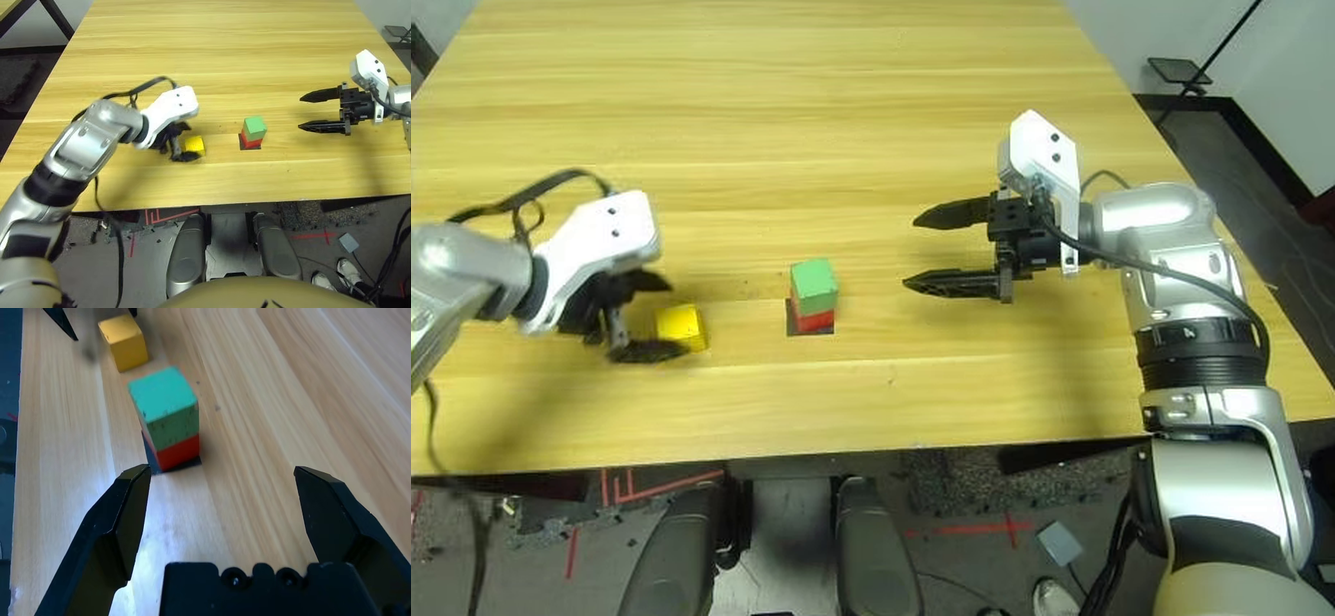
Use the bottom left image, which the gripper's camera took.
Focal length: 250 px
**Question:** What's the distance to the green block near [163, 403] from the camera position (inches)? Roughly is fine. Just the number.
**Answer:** 7

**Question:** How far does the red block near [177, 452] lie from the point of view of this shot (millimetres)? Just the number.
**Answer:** 223

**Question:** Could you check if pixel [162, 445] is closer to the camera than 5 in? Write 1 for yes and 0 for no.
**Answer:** 0

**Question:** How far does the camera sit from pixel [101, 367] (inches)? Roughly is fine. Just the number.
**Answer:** 12

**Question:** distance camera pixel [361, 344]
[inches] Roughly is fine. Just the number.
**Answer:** 12

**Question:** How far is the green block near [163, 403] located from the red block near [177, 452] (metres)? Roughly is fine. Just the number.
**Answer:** 0.05

